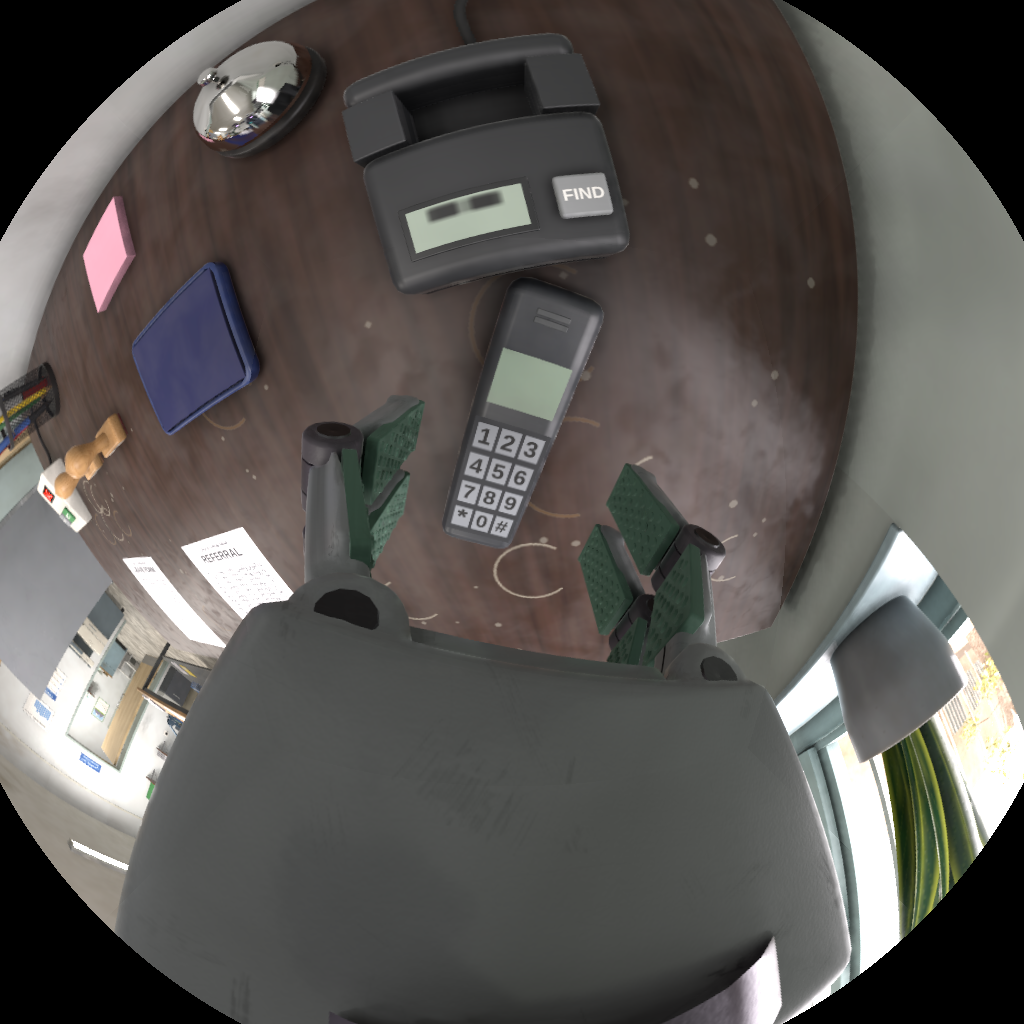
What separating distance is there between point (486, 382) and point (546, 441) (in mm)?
43

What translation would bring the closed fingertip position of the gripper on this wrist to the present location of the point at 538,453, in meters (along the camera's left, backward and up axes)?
(-0.015, -0.051, 0.027)

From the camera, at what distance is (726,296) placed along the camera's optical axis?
5.61 inches

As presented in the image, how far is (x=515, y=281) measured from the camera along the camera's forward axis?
133mm

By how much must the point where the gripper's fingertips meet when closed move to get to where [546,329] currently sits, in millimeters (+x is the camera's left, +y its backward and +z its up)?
(-16, -13, 79)

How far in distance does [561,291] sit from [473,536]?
5.82 inches

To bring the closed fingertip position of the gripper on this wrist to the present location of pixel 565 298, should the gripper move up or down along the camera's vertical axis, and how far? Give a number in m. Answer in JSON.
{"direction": "up", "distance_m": 0.091}

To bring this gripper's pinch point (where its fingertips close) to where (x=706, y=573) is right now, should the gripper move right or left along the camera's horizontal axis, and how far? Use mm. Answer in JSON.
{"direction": "right", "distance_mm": 49}

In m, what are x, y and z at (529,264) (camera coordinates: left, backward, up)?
(-0.007, -0.115, 0.099)

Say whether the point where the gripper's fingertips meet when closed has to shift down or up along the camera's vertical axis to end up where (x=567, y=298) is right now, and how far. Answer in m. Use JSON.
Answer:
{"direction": "up", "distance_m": 0.092}

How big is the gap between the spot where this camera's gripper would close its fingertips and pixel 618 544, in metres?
0.048

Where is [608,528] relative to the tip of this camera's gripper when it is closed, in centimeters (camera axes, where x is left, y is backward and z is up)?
(-4.2, -1.5, -1.1)

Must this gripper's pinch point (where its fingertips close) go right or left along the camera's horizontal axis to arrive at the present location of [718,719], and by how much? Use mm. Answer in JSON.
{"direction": "right", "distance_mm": 29}

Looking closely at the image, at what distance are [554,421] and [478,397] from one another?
4.0 cm

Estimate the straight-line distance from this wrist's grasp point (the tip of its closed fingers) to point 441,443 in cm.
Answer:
9.5

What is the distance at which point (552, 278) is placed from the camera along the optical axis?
14.8 centimetres

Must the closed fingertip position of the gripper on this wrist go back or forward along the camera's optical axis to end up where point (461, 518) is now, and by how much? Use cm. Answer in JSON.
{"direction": "forward", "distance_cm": 7.8}

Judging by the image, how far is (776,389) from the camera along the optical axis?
0.171 m

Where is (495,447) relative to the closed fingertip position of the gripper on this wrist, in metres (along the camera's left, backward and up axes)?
(0.008, -0.050, 0.030)

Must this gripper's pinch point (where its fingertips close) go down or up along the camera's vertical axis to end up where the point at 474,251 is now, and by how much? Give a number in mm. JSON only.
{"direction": "up", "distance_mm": 95}
